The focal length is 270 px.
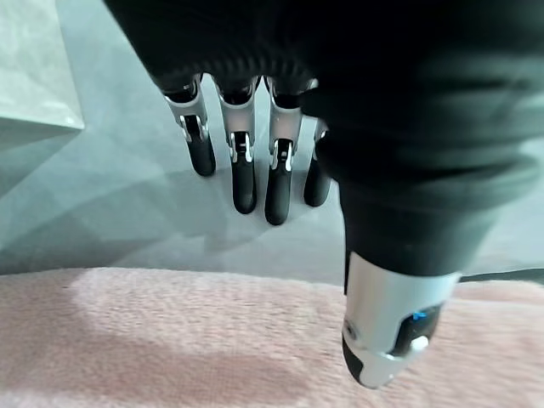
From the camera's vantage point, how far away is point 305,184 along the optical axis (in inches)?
5.83

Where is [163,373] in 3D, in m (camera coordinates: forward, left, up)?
(0.135, 0.057, -0.078)

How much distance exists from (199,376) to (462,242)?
0.423 feet

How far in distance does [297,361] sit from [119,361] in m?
0.09

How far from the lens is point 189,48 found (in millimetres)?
64

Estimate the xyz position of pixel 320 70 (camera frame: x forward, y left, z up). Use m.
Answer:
(0.056, -0.009, 0.031)

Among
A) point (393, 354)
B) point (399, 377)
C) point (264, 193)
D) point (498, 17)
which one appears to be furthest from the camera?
point (264, 193)

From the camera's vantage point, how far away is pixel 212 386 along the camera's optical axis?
12.6cm

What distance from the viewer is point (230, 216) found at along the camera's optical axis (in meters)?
0.16

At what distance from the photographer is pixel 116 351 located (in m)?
0.14

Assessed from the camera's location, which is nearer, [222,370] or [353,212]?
[353,212]

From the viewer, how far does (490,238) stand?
14.8cm

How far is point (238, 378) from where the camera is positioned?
0.13 metres

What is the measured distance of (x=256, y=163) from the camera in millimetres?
152

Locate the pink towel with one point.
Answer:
[171, 341]

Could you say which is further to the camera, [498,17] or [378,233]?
[378,233]

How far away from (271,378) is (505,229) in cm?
14.9

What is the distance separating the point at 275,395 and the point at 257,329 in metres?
0.03
